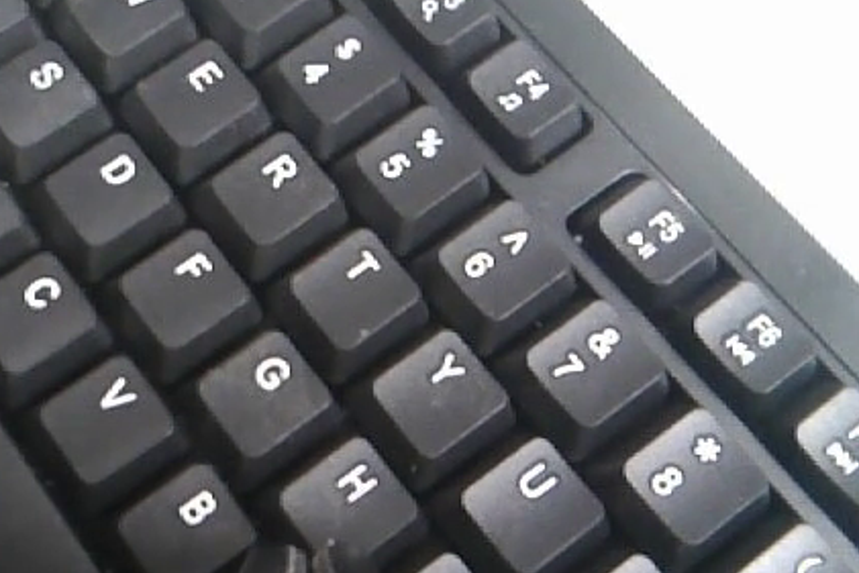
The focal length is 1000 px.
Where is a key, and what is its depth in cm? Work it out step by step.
Location: (256, 247)
Edge pixels: (220, 243), (323, 173)
Span in pixels = sqrt((323 - 220)**2 + (243 - 173)**2) = 125 px
Actual span ~ 1.8 cm
Depth = focal length * actual span / span in pixels = 1000 * 1.8 / 125 = 14.4 cm
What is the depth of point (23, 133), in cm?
14.5
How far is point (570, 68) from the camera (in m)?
0.149
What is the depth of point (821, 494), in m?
0.129
